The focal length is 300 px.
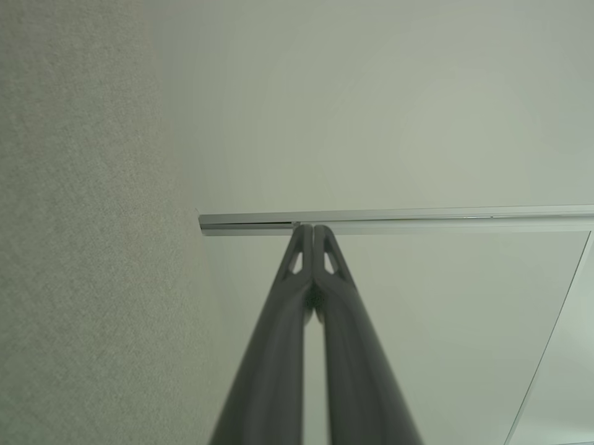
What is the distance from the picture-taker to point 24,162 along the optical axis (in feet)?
0.554

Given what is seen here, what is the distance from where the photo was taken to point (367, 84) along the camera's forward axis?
1.967 ft

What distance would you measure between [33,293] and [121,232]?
3.34 inches

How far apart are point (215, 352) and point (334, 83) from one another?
53.4cm

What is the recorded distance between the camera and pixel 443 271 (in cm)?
81.2

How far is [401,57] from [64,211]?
2.005 ft

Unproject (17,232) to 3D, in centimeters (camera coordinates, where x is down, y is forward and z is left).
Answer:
(0.5, 16.5, 14.7)

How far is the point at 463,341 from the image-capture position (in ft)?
3.029

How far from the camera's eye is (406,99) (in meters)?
0.609

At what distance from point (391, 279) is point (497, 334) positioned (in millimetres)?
425

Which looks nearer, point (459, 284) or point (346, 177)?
point (346, 177)

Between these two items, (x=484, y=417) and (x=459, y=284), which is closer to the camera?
(x=459, y=284)

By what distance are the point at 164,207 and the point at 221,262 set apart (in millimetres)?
508

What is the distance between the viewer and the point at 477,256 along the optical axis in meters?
0.786

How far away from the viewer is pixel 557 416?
0.964m

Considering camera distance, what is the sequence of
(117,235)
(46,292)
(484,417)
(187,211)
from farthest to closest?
(484,417)
(187,211)
(117,235)
(46,292)

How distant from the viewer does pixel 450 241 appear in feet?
2.524

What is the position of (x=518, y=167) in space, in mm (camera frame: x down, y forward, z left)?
(-129, 660, -522)

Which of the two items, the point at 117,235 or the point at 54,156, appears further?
the point at 117,235

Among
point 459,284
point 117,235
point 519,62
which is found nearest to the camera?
point 117,235

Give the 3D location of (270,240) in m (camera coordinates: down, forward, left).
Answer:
(0.045, 0.779, 0.066)

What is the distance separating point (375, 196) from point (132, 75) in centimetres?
56.0

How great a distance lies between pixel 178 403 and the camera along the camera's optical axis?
13.03 inches
